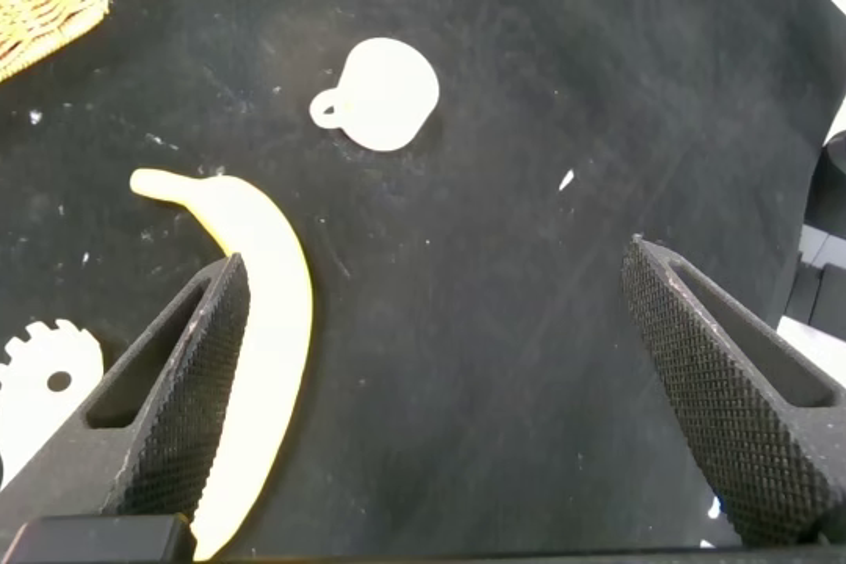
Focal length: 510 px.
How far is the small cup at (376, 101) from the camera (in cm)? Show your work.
Real size ≈ 6.3 cm
Opposite edges: (350, 136), (416, 50)
Size in the image = sqrt((416 - 350)^2 + (136 - 50)^2) = 108 px
Distance from the camera = focal length * real size / size in the image = 510 * 6.3 / 108 = 29.8 cm
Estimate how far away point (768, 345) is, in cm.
8.5
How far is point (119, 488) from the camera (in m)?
0.062
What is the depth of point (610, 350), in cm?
32.3
